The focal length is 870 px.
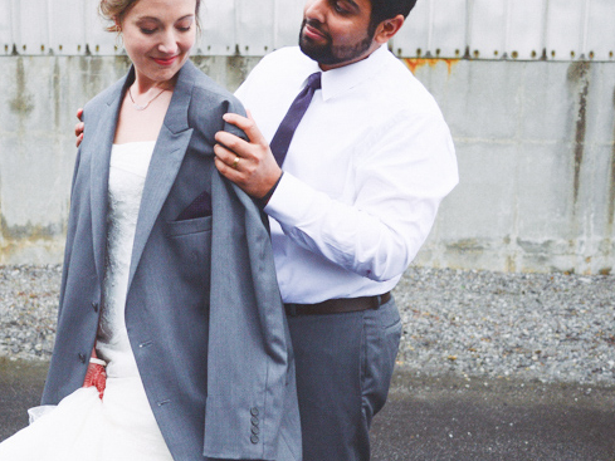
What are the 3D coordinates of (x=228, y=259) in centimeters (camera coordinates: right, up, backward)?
(-18, -7, -201)

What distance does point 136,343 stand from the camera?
2001 millimetres

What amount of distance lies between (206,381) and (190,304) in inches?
7.4

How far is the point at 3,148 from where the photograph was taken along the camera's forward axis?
707cm

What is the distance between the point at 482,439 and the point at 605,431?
2.20ft

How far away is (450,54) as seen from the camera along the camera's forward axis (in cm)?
726

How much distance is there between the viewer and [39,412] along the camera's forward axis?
2.17 meters

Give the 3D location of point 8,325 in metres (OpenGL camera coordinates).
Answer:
(-2.03, -0.65, -5.76)

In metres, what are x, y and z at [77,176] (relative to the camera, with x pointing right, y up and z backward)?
(-0.59, 0.14, -2.19)

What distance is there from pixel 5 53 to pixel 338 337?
5.52 m

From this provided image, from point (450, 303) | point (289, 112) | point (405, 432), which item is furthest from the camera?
point (450, 303)

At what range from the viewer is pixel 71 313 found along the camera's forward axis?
2107mm

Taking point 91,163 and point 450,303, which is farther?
point 450,303

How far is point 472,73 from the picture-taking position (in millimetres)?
7279

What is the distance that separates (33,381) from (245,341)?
332 centimetres

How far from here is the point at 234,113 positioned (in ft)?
6.88

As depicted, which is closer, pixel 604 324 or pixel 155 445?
pixel 155 445

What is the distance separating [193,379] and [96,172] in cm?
54

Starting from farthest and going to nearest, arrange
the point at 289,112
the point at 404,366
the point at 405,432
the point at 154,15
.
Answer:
1. the point at 404,366
2. the point at 405,432
3. the point at 289,112
4. the point at 154,15

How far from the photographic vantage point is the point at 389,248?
2221 millimetres

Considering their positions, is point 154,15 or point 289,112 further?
point 289,112

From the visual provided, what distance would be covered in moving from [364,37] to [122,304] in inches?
38.0

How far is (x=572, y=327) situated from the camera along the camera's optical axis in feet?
20.4
